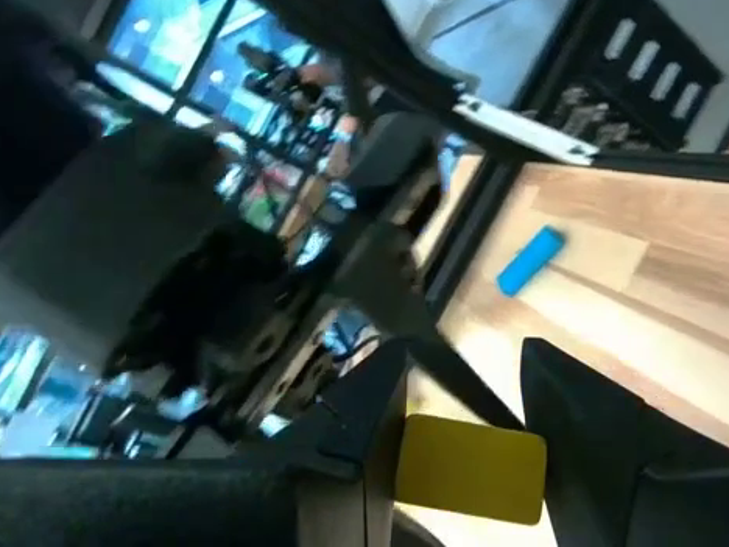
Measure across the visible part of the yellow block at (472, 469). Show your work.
Physical span: about 1.5 cm
Edges: (465, 512), (480, 426)
Apparent span = sqrt((480 - 465)^2 + (512 - 426)^2) = 87 px
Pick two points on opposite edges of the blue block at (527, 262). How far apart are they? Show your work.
Physical span: about 7.9 cm
Edges: (500, 290), (559, 232)
Apparent span = sqrt((559 - 500)^2 + (290 - 232)^2) = 83 px
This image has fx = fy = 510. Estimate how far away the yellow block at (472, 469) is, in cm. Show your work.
Distance = focal length * physical span / apparent span = 510 * 1.5 / 87 = 8.8 cm
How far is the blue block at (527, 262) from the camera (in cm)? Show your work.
Distance = focal length * physical span / apparent span = 510 * 7.9 / 83 = 48.5 cm
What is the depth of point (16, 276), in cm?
11.1
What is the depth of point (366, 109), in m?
0.51
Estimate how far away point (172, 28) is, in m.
3.00
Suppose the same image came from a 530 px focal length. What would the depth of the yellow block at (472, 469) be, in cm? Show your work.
Distance = focal length * physical span / apparent span = 530 * 1.5 / 87 = 9.1 cm
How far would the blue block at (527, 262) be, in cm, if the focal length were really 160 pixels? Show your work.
Distance = focal length * physical span / apparent span = 160 * 7.9 / 83 = 15.2 cm
